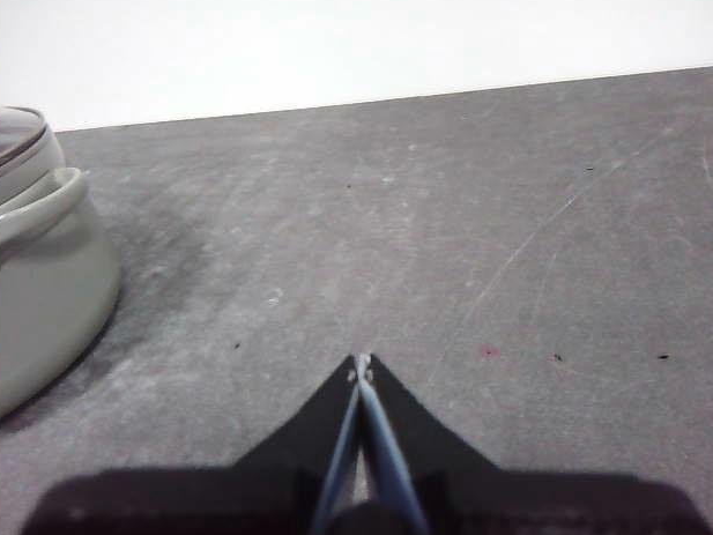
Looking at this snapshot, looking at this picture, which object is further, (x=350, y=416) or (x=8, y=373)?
(x=8, y=373)

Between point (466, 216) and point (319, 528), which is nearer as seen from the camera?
point (319, 528)

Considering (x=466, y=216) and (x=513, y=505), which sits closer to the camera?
(x=513, y=505)

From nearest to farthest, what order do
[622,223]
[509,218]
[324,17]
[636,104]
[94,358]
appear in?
1. [94,358]
2. [622,223]
3. [509,218]
4. [636,104]
5. [324,17]

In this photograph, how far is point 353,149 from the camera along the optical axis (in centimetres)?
60.5

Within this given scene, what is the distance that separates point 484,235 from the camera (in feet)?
1.33

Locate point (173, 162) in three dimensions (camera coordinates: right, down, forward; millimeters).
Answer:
(-229, -132, 660)

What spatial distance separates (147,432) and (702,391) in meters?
0.29

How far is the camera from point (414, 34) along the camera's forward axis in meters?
0.70

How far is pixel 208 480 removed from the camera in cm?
5.6

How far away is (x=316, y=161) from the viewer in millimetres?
594

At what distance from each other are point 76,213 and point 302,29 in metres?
0.51

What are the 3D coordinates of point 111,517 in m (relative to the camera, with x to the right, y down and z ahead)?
(-0.024, 0.025, 0.052)

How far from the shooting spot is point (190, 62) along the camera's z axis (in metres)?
0.78

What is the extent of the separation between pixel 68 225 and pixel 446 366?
0.23 meters

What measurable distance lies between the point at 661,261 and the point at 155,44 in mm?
728

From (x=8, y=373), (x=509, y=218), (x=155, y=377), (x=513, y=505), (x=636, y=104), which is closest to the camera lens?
(x=513, y=505)

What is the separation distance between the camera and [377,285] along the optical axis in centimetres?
37.2

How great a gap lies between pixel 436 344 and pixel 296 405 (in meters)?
0.09

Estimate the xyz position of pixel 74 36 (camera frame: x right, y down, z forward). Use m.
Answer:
(-0.419, -0.344, 0.780)

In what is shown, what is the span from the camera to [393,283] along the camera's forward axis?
0.37m

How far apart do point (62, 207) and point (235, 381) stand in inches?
5.27

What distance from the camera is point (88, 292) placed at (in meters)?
0.33
